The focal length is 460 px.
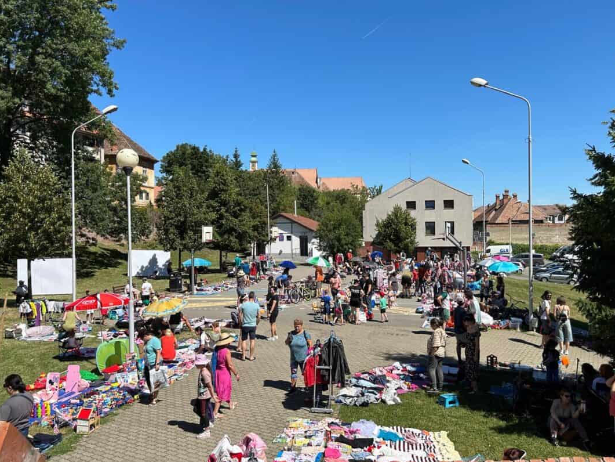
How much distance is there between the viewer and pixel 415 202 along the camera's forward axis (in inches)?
2135

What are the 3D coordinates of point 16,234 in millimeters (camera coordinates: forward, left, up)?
(21661, 13518, -142)

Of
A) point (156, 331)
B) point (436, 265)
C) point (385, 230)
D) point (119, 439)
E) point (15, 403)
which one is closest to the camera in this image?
point (15, 403)

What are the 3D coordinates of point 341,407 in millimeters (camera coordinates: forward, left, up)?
(9755, -716, -3723)

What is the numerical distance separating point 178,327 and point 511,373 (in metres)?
11.3

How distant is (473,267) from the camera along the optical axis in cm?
3165

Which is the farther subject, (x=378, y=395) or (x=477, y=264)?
(x=477, y=264)

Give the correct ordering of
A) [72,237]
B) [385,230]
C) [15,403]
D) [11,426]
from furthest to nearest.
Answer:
[385,230] → [72,237] → [15,403] → [11,426]

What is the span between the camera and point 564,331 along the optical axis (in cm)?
1426

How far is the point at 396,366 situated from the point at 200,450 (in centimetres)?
616

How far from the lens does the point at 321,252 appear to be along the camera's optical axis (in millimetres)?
50706

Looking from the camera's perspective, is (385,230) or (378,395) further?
(385,230)

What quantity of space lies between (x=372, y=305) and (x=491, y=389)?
1034 cm

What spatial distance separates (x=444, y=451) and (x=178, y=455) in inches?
172

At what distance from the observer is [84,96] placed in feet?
98.5

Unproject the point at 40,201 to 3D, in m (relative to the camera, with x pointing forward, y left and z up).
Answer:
(22.88, 13.14, 1.48)

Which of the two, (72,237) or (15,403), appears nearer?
(15,403)

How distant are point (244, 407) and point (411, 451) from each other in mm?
3841

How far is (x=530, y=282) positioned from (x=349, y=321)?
23.8 feet

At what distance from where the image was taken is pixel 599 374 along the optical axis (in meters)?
9.43

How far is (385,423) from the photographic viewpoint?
8.81m

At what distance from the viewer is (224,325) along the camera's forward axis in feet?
59.8

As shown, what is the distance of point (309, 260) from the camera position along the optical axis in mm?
26627
